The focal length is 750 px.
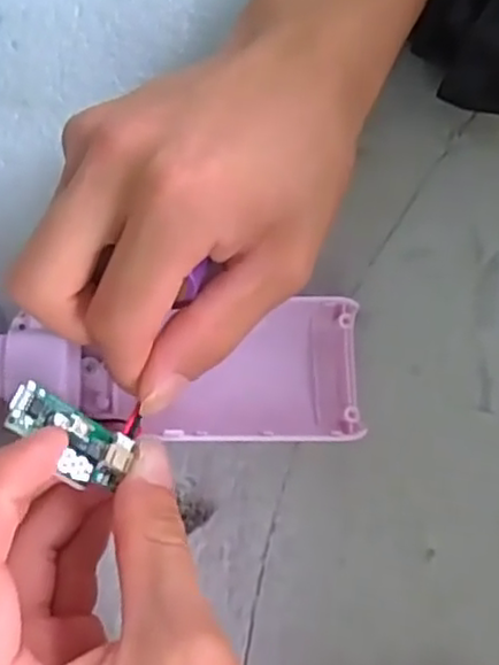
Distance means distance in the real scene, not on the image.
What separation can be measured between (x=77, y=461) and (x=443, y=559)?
13.0 centimetres

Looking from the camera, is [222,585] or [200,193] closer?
[200,193]

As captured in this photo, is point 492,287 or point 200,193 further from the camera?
point 492,287

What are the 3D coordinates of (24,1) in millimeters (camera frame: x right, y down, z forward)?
(-83, -123, 262)

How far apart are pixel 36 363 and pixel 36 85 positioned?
10.7 centimetres

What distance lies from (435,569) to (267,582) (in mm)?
54

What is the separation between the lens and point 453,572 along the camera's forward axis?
0.855ft

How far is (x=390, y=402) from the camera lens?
265mm

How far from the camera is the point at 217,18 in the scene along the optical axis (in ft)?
0.879

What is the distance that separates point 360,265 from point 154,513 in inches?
4.54

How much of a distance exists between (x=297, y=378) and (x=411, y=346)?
0.149ft

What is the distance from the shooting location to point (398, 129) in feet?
0.910

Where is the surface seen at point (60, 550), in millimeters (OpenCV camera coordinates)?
(-54, 62, 217)

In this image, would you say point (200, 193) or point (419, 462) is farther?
point (419, 462)

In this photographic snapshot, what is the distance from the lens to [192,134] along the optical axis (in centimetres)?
19.0

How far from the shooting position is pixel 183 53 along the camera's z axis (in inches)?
10.49

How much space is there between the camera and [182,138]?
18.8 centimetres

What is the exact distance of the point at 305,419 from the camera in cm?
24.3

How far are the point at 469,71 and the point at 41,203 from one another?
0.493 ft

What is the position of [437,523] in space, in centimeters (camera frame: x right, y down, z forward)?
(5.9, 6.1, 26.2)

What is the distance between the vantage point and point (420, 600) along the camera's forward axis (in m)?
0.258
